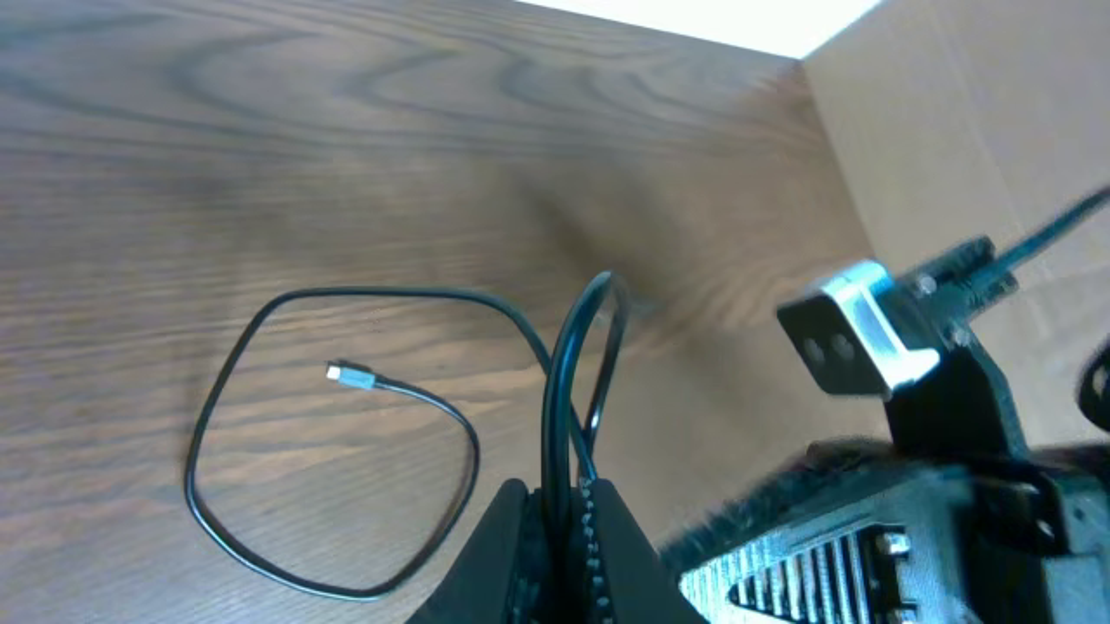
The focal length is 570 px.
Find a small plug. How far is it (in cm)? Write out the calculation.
Position in the image: (349, 373)
Edge pixels: (326, 368), (375, 381)
Apparent span = √((375 − 326)² + (381 − 368)²) = 51 px
Physical span ≈ 3.0 cm
Depth = focal length × physical span / apparent span = 570 × 3.0 / 51 = 33.5 cm
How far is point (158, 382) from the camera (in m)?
0.290
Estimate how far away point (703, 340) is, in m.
0.543
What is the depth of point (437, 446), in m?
0.366
